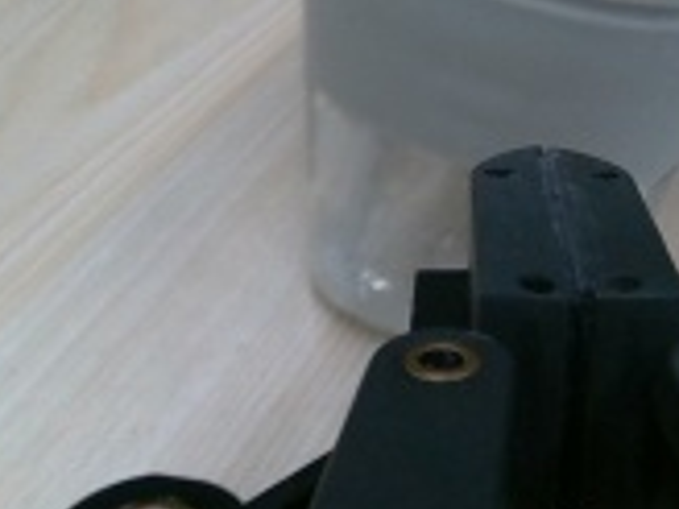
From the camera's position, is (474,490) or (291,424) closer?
(474,490)

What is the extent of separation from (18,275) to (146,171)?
0.040 meters

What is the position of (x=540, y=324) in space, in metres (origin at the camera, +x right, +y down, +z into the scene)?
(0.019, 0.007, 0.085)

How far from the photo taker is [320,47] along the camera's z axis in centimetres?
14.9

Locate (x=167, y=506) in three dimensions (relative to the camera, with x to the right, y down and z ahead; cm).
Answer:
(-1.2, 1.7, 6.5)

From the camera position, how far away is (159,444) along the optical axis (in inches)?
7.63

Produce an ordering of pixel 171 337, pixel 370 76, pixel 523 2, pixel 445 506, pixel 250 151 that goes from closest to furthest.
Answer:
1. pixel 445 506
2. pixel 523 2
3. pixel 370 76
4. pixel 171 337
5. pixel 250 151

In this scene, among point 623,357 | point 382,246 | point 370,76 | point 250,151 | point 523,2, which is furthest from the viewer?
point 250,151

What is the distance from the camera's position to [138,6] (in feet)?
0.904

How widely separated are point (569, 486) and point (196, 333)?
13.5cm

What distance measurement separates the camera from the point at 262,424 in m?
0.196

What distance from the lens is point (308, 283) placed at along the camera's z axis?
21.7cm

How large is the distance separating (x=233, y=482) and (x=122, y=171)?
8.9 centimetres

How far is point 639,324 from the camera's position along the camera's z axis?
0.263ft

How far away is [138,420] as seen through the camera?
7.77 inches

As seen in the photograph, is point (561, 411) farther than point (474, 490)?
Yes

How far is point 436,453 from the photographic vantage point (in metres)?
0.065

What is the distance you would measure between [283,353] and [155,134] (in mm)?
75

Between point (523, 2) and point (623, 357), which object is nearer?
point (623, 357)

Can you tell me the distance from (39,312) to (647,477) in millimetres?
162

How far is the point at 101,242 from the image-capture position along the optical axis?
224mm

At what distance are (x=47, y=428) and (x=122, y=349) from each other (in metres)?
0.022

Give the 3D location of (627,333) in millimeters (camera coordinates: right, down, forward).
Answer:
(27, 7, 81)
